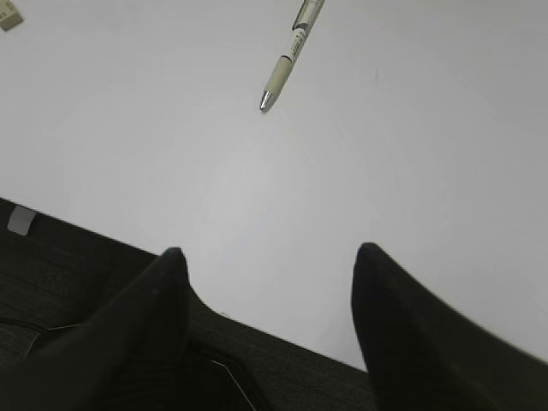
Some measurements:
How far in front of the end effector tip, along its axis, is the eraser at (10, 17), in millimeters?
The eraser at (10, 17) is 336 mm ahead.
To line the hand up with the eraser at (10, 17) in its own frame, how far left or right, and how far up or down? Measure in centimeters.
It's 23.9 cm left and 5.6 cm up.
